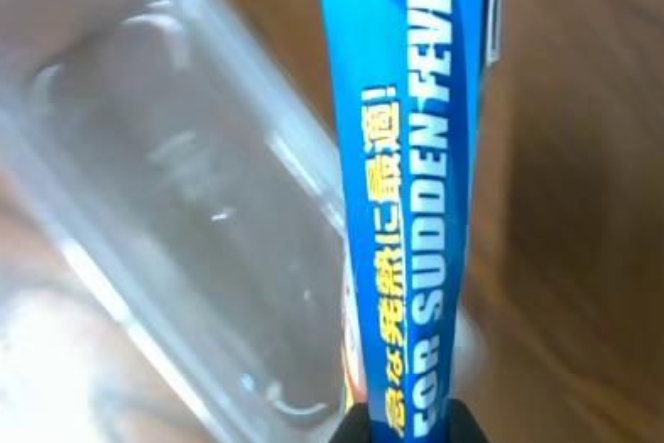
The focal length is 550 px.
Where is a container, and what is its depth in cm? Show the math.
Location: (83, 51)
Endpoints: (67, 257), (286, 80)
Size in the image = sqrt((286 - 67)**2 + (257 - 80)**2) = 282 px
Actual size ~ 18.2 cm
Depth = focal length * actual size / size in the image = 550 * 18.2 / 282 = 35.5 cm
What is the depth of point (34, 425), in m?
0.332
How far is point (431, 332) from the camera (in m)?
0.072
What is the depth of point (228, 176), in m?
0.366
